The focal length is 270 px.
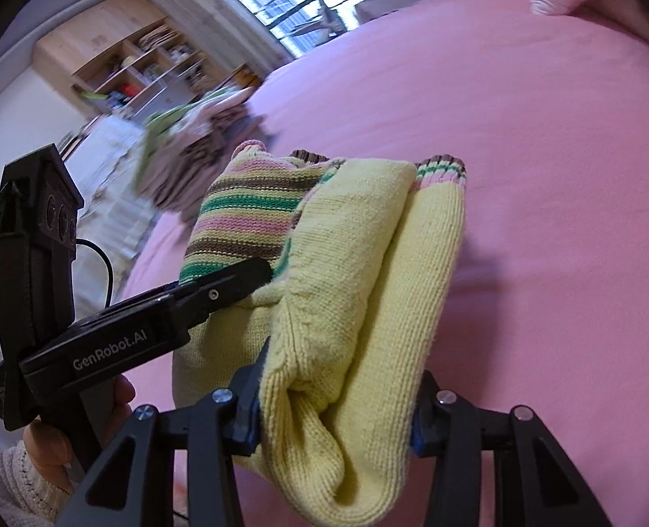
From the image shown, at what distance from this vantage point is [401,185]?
0.379ft

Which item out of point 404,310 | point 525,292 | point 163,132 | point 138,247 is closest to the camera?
point 404,310

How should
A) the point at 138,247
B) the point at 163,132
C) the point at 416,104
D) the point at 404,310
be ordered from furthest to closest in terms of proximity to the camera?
the point at 138,247 → the point at 163,132 → the point at 416,104 → the point at 404,310

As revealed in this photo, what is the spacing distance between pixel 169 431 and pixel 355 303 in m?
0.07

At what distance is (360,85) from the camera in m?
0.46

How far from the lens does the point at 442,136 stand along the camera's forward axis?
0.25m

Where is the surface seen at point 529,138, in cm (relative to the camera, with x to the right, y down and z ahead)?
(19.1, -12.1, 18.2)

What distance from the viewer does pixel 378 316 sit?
9.1 centimetres

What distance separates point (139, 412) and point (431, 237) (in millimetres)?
121

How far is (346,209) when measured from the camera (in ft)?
0.36

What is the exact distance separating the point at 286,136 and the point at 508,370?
0.55 meters

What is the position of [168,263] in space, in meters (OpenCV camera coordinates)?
(-0.348, -0.002, 0.538)

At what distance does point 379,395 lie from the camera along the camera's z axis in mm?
76

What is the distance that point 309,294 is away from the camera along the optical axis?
0.09m

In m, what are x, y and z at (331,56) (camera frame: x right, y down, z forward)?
(0.017, -0.755, 0.779)

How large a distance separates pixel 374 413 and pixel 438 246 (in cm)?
6.3

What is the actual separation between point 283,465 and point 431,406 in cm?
5.1

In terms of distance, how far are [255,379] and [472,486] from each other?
0.239 ft

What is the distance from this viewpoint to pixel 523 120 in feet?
0.65

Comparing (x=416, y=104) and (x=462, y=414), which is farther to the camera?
(x=416, y=104)

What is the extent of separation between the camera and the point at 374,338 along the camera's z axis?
88mm
